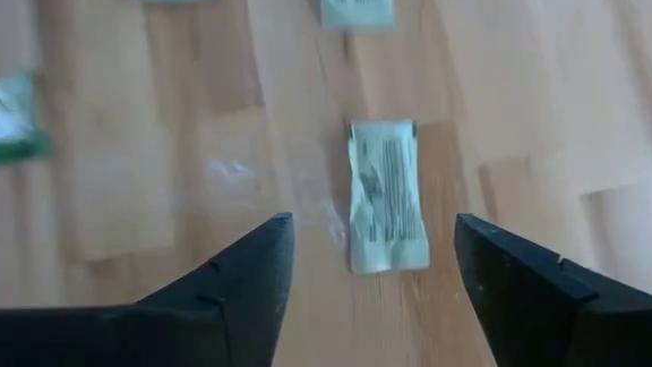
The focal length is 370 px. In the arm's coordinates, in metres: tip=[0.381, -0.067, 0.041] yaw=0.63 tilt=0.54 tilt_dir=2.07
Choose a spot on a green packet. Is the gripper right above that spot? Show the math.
Green packet: at (10, 136)
Spot straight below the gripper: (360, 227)
Error right in the image ~ -0.136 m
Error up in the image ~ 0.035 m
Image right, in the arm's axes = (cos(yaw), sin(yaw)) = (cos(0.63), sin(0.63)) = (0.808, 0.589)
Image up, in the arm's axes = (-sin(yaw), cos(yaw)) = (-0.589, 0.808)
Move = error right * image right + error up * image up = -0.136 * (0.808, 0.589) + 0.035 * (-0.589, 0.808) = (-0.131, -0.052) m
Target = tip + move = (0.381, -0.067) + (-0.131, -0.052) = (0.250, -0.119) m
Length of the move = sqrt((-0.131)**2 + (-0.052)**2) = 0.141 m
Lined up (within 0.02 m)? 0.141 >= 0.02, so no
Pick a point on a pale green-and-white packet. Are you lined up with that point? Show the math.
Pale green-and-white packet: at (389, 244)
Spot straight below the gripper: (360, 227)
Error right in the image ~ 0.012 m
Error up in the image ~ -0.007 m
Image right, in the arm's axes = (cos(yaw), sin(yaw)) = (cos(0.63), sin(0.63)) = (0.808, 0.589)
Image up, in the arm's axes = (-sin(yaw), cos(yaw)) = (-0.589, 0.808)
Move = error right * image right + error up * image up = 0.012 * (0.808, 0.589) + (-0.007) * (-0.589, 0.808) = (0.014, 0.001) m
Target = tip + move = (0.381, -0.067) + (0.014, 0.001) = (0.395, -0.066) m
Length of the move = sqrt(0.014**2 + 0.001**2) = 0.014 m
Lined up (within 0.02 m)? 0.014 < 0.02, so yes
